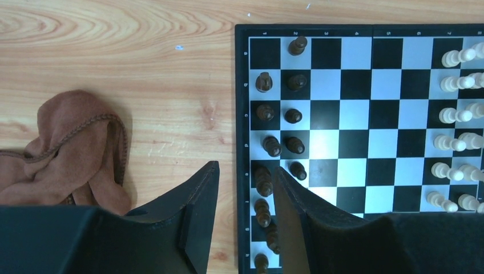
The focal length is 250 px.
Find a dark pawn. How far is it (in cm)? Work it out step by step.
Pixel: (298, 45)
Endpoints: (290, 53), (305, 38)
Apparent size = √((305 − 290)² + (53 − 38)²) = 21 px
Actual size ≈ 2.1 cm
Depth = focal length × actual size ÷ apparent size = 250 × 2.1 ÷ 21 = 25.0 cm
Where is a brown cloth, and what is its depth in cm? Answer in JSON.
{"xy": [68, 169], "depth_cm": 23.4}
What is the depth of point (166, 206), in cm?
7.9
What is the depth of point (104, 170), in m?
0.254
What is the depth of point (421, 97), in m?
0.260
